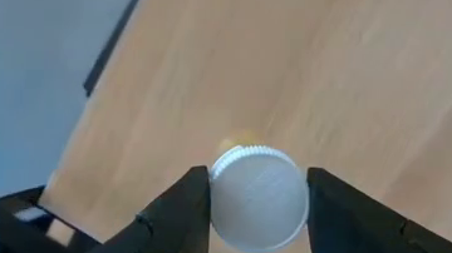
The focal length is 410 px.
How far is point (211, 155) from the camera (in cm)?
16.7
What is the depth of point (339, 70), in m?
0.160
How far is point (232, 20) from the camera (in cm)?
16.6
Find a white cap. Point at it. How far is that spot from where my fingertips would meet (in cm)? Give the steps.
Where the fingertips would meet: at (265, 188), depth ≈ 11.0 cm
White cap: at (259, 188), depth ≈ 9.6 cm
Forward = object depth - fingertip depth = 9.6 - 11.0 = -1.4 cm
Right of the fingertips ≈ -0.3 cm
Down from the fingertips ≈ -0.2 cm
Distance = √(forward² + right² + down²) = √((-1.4)² + (-0.3)² + (-0.2)²) = 1.4 cm
